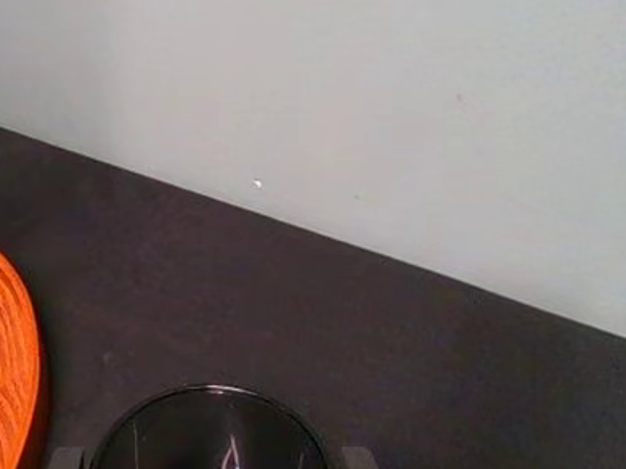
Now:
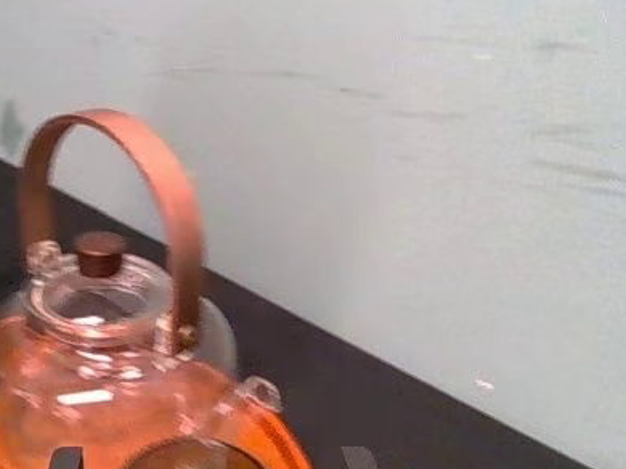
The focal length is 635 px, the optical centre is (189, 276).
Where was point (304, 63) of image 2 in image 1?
out of view
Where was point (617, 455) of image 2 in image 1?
[386, 227]
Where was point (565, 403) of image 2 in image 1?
[332, 183]
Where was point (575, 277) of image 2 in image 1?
[311, 33]
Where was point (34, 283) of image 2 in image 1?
out of view
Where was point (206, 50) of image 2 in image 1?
out of view
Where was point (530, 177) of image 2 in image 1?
out of view
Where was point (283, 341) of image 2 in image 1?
[49, 180]
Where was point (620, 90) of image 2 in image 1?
out of view
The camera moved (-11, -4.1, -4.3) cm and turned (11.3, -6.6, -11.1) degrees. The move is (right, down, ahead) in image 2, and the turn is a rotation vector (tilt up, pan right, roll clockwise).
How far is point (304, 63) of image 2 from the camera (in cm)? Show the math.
Match in image 1: out of view, so can't triangulate
Depth ≈ 46.3 cm
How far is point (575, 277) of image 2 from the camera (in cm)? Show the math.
Match in image 1: (311, 33)
Lens distortion: small
Corrected for the turn = (311, 33) rotated by (-11.3, 6.6, 11.1) degrees = (413, 196)
Parallax in x = 413 - 575 = -162 px
Pixels from centre = 413 - 189 = 224 px
Depth = (focal length × move right - pixels from centre × move ahead) / parallax = (635 × (-11) - 224 × (-4.3)) / (-162) = (-6985 - (-963.2)) / (-162) = -6021.8 / (-162) = 37.2 cm
